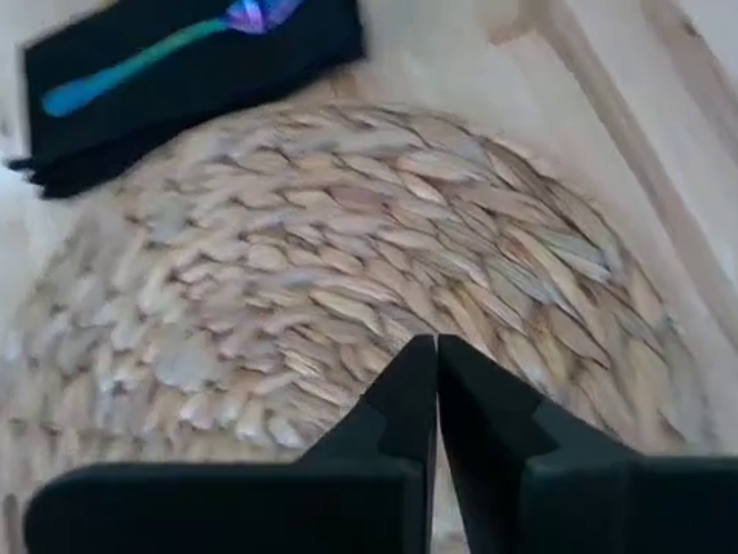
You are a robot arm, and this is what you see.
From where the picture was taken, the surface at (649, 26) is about 0.242 metres away.
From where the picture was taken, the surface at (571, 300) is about 0.218 metres away.
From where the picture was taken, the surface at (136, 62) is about 0.318 metres away.
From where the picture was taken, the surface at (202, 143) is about 0.292 metres away.
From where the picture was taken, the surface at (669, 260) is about 0.219 metres away.
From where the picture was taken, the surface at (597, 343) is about 0.212 metres away.
